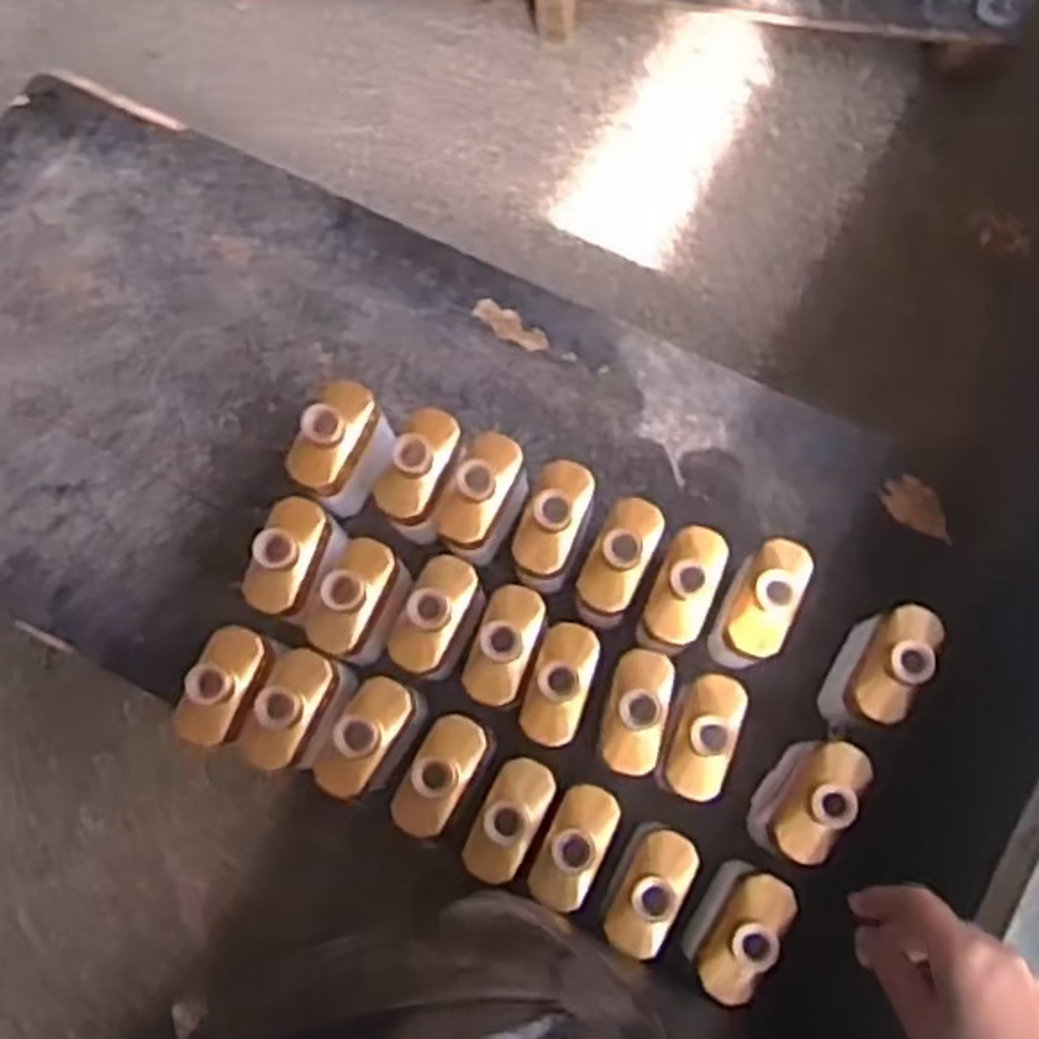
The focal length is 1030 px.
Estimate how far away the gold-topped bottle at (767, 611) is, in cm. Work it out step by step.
Edge pixels: (787, 538), (733, 668)
Actual size ~ 14.1 cm
Apparent size = sqrt((787 - 733)**2 + (668 - 538)**2) = 141 px
Depth = focal length * actual size / apparent size = 1030 * 14.1 / 141 = 103.0 cm
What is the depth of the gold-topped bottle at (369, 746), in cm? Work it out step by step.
Edge pixels: (401, 683), (334, 798)
Actual size ~ 13.1 cm
Apparent size = sqrt((401 - 334)**2 + (798 - 683)**2) = 133 px
Depth = focal length * actual size / apparent size = 1030 * 13.1 / 133 = 101.5 cm
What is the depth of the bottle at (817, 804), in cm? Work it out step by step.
Edge pixels: (852, 744), (771, 852)
Actual size ~ 13.0 cm
Apparent size = sqrt((852 - 771)**2 + (852 - 744)**2) = 135 px
Depth = focal length * actual size / apparent size = 1030 * 13.0 / 135 = 99.2 cm
